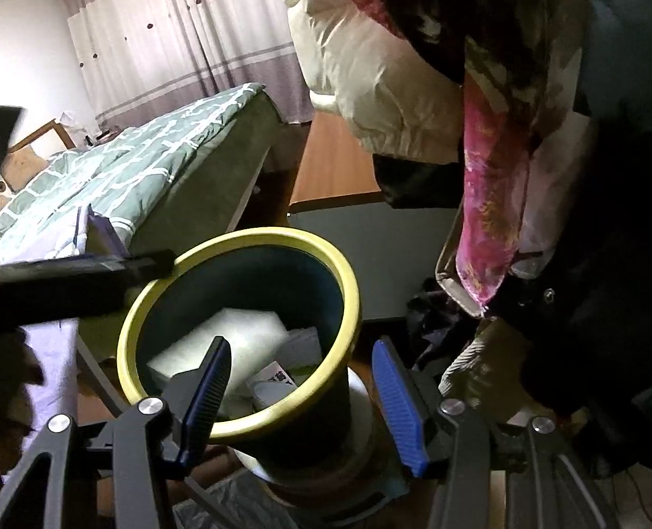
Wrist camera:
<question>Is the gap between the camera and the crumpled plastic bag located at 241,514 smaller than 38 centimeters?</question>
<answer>No.</answer>
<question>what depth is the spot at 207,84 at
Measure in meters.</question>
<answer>About 2.53 meters.</answer>
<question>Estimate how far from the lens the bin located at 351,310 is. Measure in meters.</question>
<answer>About 0.25 meters.</answer>
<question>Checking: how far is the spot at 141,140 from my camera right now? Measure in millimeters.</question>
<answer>About 1513 millimeters.</answer>
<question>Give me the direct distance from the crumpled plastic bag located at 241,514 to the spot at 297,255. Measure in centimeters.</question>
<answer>About 74 centimeters.</answer>
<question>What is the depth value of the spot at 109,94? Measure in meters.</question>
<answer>About 2.48 meters.</answer>
